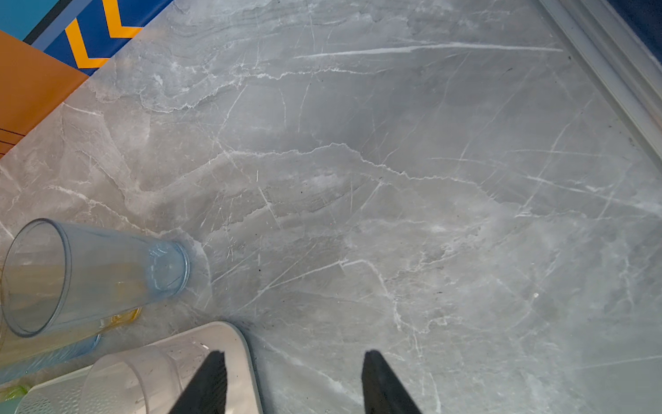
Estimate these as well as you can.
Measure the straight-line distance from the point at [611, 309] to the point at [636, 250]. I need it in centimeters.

approximately 3.9 centimeters

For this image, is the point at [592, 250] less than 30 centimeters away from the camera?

yes

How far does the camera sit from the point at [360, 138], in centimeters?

approximately 28.7 centimeters

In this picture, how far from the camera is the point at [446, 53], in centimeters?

approximately 27.1 centimeters

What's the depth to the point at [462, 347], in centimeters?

approximately 24.3 centimeters

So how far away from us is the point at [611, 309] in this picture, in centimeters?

approximately 22.0 centimeters

